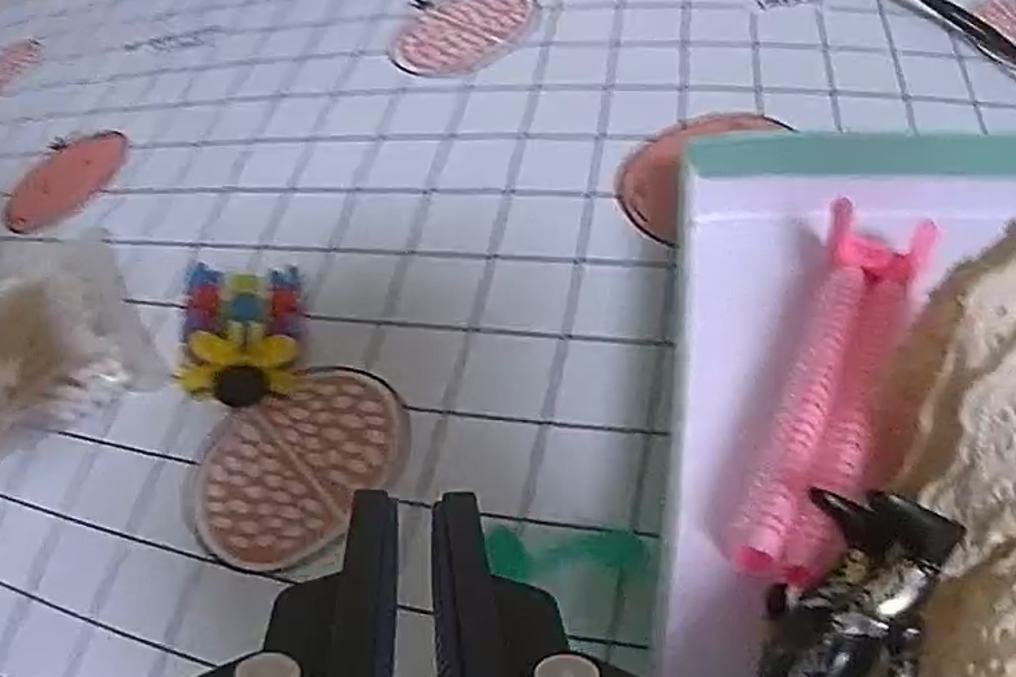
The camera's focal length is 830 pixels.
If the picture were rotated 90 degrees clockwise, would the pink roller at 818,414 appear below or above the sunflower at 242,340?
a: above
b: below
b

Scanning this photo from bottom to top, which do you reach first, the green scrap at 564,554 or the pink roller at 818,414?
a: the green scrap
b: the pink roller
a

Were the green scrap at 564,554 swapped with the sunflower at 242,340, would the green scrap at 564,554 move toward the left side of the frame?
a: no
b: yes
b

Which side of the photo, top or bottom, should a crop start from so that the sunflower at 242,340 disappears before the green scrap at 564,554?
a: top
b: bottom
a

